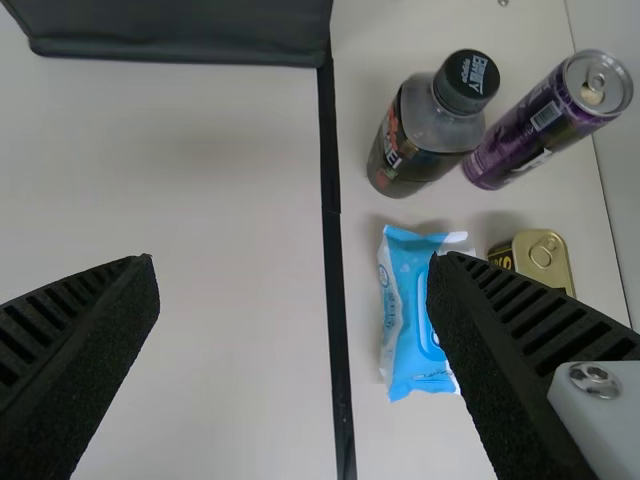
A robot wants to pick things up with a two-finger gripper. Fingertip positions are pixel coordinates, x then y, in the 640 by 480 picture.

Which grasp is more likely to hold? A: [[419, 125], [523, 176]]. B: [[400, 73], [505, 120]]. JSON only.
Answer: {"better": "B", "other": "slips"}

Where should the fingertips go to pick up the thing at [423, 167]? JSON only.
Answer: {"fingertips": [[401, 75], [502, 126]]}

